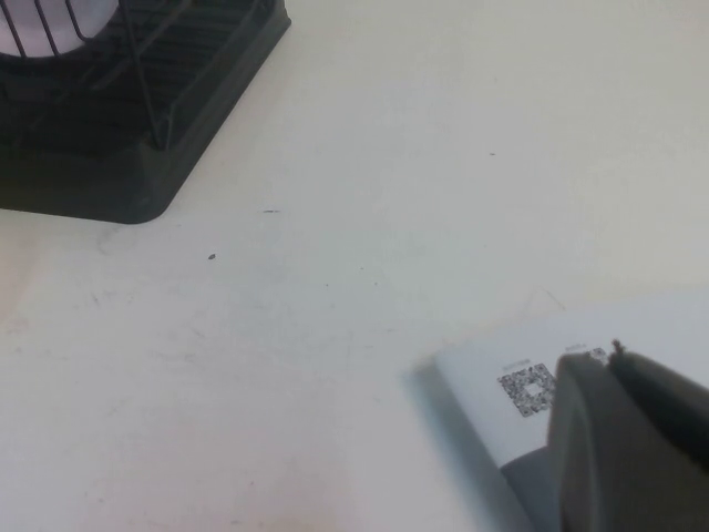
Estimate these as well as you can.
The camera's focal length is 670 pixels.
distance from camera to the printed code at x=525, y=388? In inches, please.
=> 10.3 inches
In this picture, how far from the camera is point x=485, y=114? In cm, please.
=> 44.4 centimetres
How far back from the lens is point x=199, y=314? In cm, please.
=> 30.5 centimetres
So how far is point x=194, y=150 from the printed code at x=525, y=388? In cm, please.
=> 23.5 centimetres
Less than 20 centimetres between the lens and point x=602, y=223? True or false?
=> False
